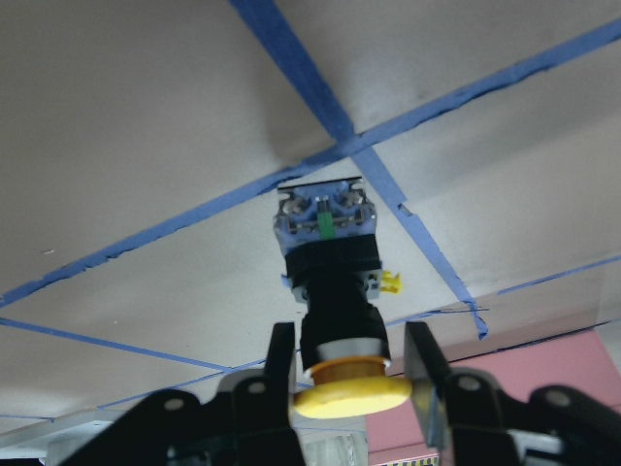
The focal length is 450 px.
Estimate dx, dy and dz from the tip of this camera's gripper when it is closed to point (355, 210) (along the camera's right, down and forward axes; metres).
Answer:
(0.002, -0.046, 0.001)

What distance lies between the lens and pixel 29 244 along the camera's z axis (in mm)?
202

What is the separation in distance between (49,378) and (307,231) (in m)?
0.342

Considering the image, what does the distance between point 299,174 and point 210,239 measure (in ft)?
0.208

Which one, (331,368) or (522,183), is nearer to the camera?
(331,368)

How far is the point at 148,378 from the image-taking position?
1.410 ft

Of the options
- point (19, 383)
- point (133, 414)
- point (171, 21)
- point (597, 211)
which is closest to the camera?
point (133, 414)

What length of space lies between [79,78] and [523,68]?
0.141 m

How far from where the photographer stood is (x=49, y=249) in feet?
0.683

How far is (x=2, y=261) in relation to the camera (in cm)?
21.1

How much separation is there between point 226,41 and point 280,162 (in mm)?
58

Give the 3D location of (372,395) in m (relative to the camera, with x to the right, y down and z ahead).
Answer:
(0.016, 0.048, 0.133)

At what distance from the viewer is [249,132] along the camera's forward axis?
6.34 inches

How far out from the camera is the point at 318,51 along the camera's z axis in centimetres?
13.6

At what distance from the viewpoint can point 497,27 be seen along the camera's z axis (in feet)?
0.450

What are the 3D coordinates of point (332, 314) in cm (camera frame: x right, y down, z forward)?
(0.4, 2.6, 14.5)

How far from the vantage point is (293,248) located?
15.8 cm

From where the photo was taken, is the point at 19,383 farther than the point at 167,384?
No

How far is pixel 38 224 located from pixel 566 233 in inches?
11.19

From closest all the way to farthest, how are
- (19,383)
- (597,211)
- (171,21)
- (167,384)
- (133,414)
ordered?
(133,414) → (171,21) → (597,211) → (19,383) → (167,384)

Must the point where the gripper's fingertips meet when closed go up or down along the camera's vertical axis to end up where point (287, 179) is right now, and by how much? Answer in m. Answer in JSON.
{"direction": "up", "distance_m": 0.060}

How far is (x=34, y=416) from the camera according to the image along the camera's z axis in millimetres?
497

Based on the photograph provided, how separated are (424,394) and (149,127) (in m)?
0.120

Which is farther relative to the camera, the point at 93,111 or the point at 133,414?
the point at 93,111

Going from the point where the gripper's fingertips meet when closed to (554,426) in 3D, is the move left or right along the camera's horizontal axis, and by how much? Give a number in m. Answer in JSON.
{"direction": "right", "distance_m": 0.039}

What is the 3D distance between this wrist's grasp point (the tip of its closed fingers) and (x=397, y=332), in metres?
0.274

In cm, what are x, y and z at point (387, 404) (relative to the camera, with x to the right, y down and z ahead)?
(2.2, 5.5, 14.4)
